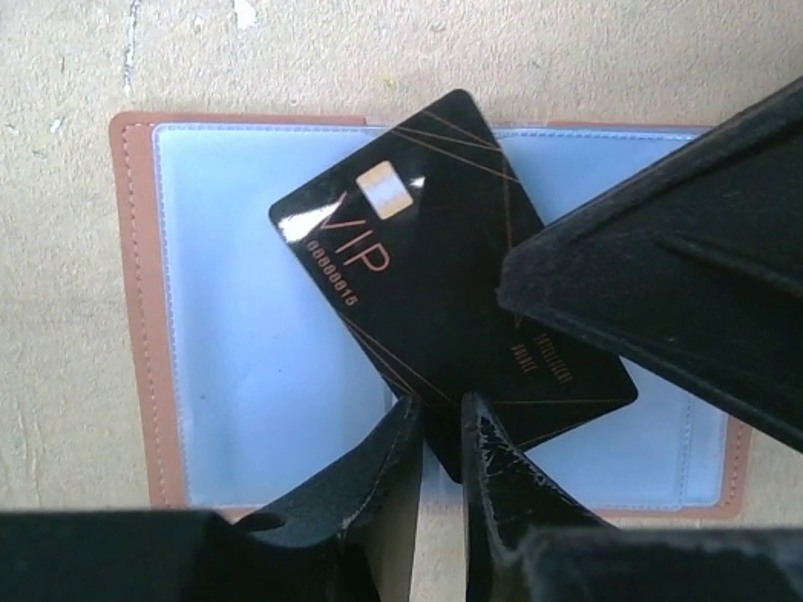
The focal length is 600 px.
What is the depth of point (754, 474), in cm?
16.4
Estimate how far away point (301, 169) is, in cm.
14.4
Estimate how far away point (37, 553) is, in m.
0.032
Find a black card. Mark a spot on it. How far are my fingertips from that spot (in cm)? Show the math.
Where the fingertips would meet: pixel (442, 407), depth ≈ 14.8 cm
Black card: pixel (403, 232), depth ≈ 13.7 cm
Ahead = object depth − fingertip depth = 13.7 − 14.8 = -1.1 cm
Right of the fingertips ≈ -0.8 cm
Down from the fingertips ≈ -4.2 cm
Straight-line distance = √(ahead² + right² + down²) = √((-1.1)² + (-0.8)² + (-4.2)²) = 4.4 cm
